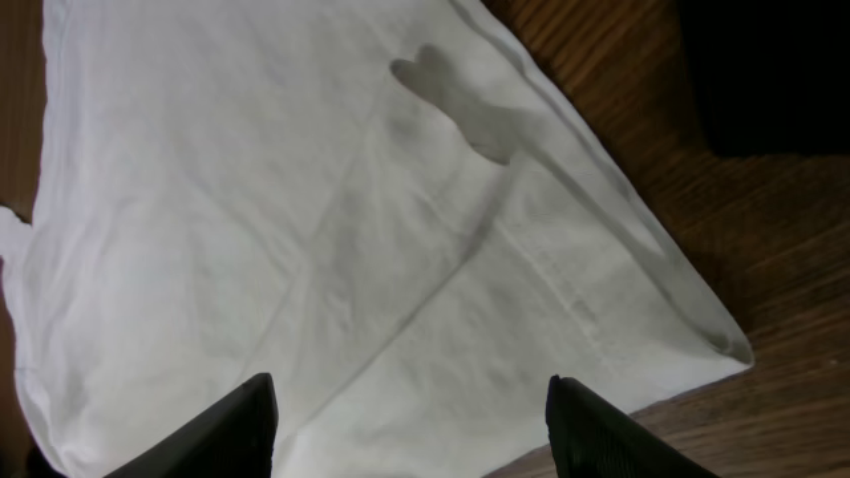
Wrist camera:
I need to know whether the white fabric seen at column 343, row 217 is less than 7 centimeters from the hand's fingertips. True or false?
False.
